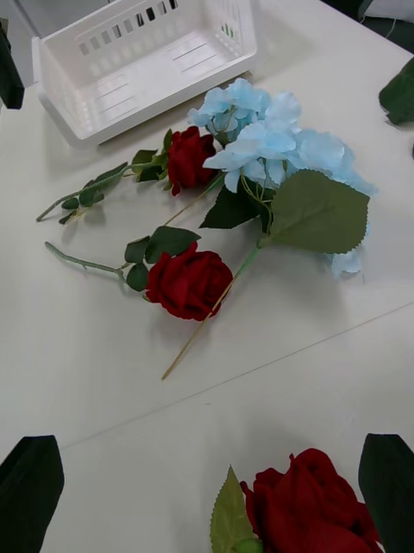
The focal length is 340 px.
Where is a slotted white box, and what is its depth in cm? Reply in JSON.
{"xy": [111, 70], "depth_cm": 72.2}
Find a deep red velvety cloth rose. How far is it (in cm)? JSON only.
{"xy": [310, 505], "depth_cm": 20.0}
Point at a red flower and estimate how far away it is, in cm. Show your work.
Pixel: (191, 282)
Edges: (167, 310), (207, 251)
Apparent size = √((207 − 167)² + (310 − 251)²) = 71 px
True size ≈ 7.0 cm
Depth = focal length × true size / apparent size = 340 × 7.0 / 71 = 33.5 cm
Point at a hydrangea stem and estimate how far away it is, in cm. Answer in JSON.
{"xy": [256, 251], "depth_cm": 36.3}
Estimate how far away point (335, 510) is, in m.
0.197
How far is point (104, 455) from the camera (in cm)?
31.9
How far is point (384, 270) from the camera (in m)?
0.333
